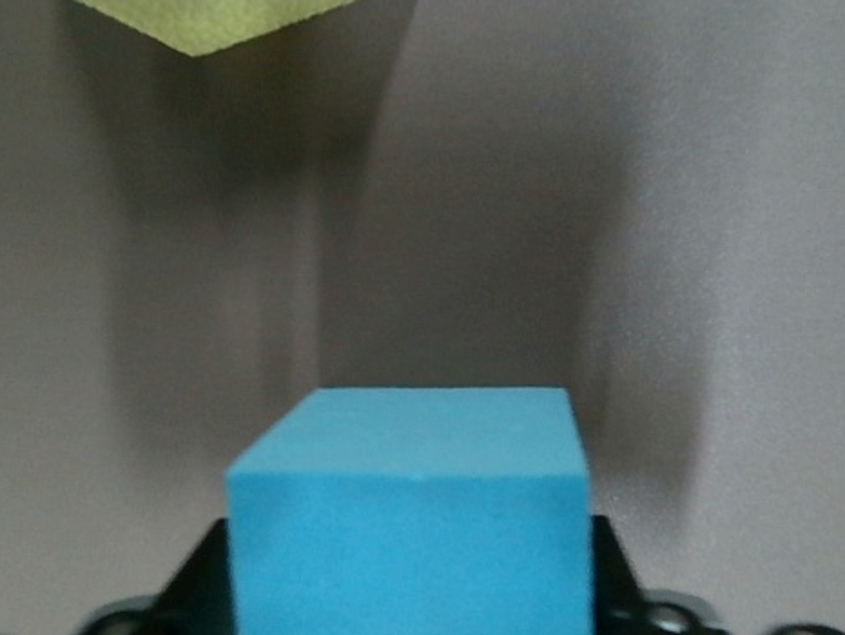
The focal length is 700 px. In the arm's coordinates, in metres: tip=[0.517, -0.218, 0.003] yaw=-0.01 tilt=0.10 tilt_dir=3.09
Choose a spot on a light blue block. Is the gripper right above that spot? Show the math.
Light blue block: at (412, 556)
Spot straight below the gripper: (418, 526)
Gap right in the image ≈ 0.010 m
Gap up in the image ≈ 0.027 m, ignoring height (the point only appears below the landing spot because of the viewpoint)
Image right, in the arm's axes = (cos(yaw), sin(yaw)) = (cos(-0.01), sin(-0.01)) = (1.000, -0.010)
Image up, in the arm's axes = (-sin(yaw), cos(yaw)) = (0.010, 1.000)
Move = gap right * image right + gap up * image up = 0.010 * (1.000, -0.010) + 0.027 * (0.010, 1.000) = (0.010, 0.027) m
Target = tip + move = (0.517, -0.218) + (0.010, 0.027) = (0.527, -0.191) m
Distance to move = sqrt(0.010^2 + 0.027^2) = 0.029 m
Lined up (within 0.02 m)? 0.029 >= 0.02, so no
